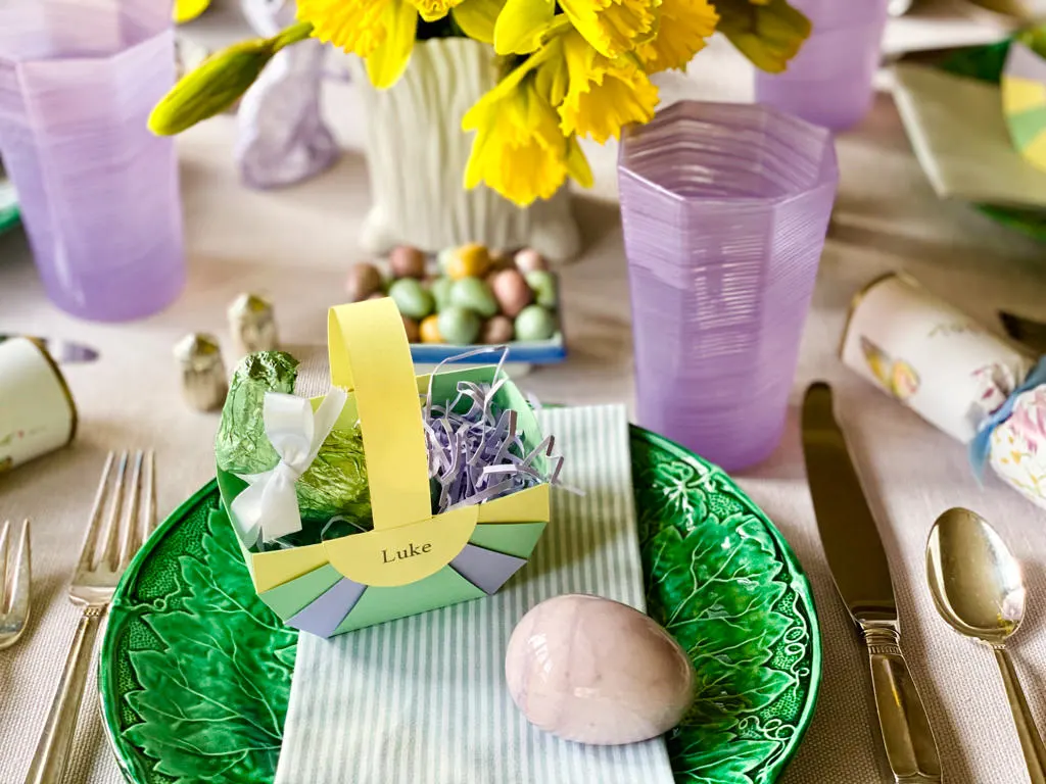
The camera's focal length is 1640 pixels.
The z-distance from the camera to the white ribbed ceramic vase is 732 millimeters.
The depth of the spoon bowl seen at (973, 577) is 588 millimeters.
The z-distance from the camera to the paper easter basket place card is 518 millimeters.
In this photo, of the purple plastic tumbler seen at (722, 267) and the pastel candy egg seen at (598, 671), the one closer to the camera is the pastel candy egg.
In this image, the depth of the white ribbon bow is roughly 521 millimeters.
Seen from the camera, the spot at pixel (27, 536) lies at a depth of 599 millimeters.
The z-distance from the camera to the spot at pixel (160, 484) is 642 millimeters.
